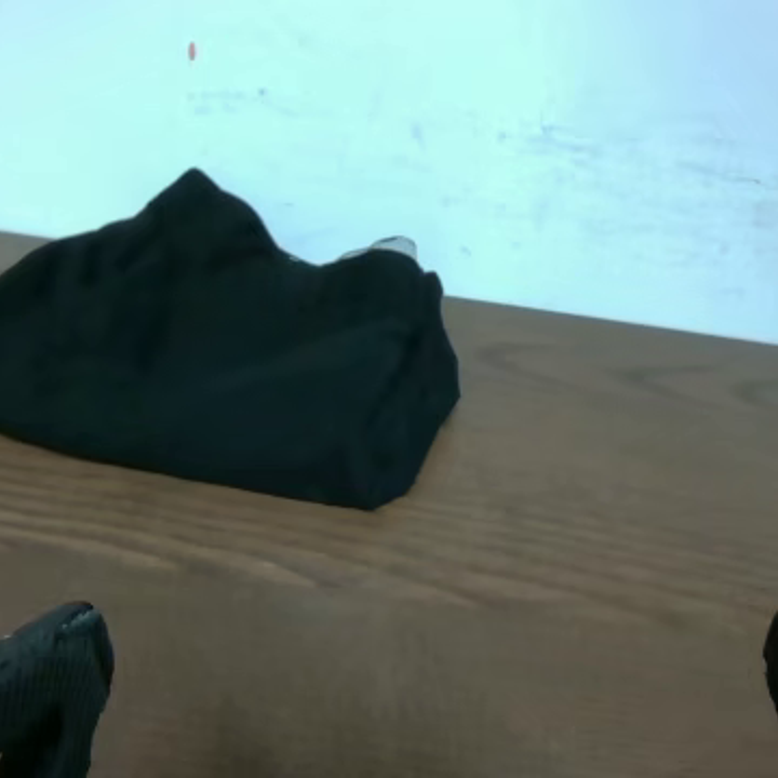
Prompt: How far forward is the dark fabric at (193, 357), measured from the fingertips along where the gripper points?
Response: 0.314 m.

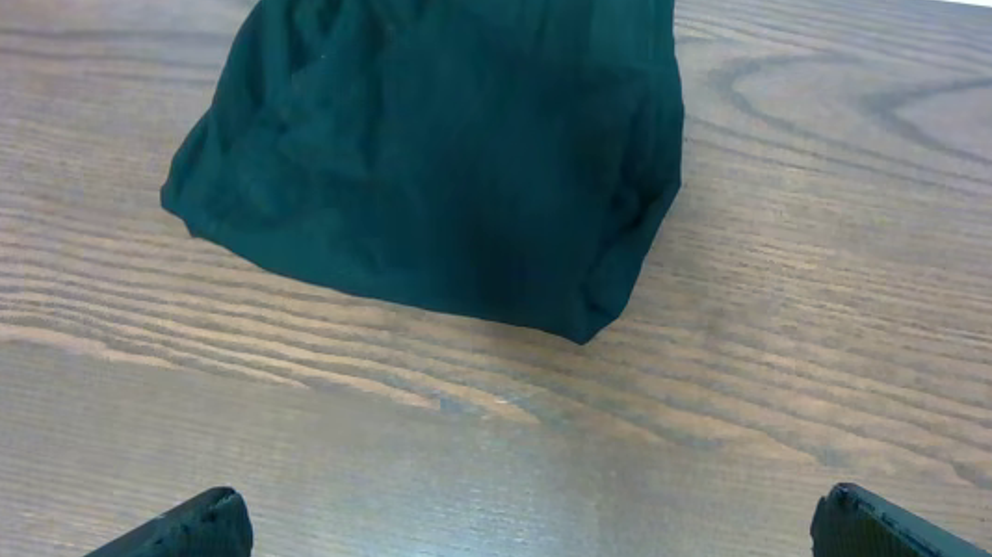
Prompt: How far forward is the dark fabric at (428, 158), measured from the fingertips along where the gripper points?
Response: 0.301 m.

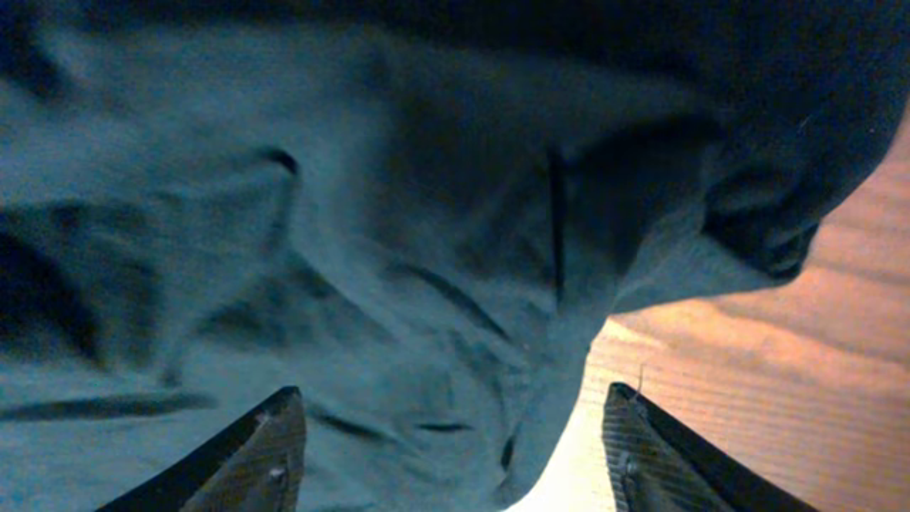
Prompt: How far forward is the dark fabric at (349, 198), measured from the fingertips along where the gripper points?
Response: 0.091 m.

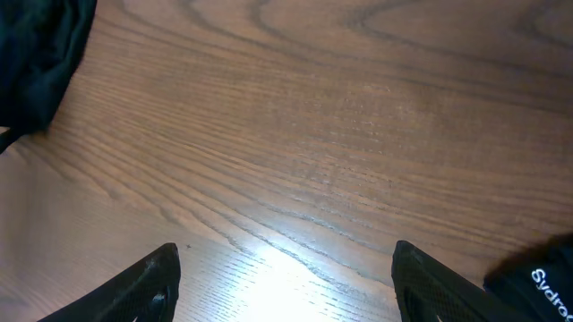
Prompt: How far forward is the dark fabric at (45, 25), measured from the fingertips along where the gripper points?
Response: 0.321 m.

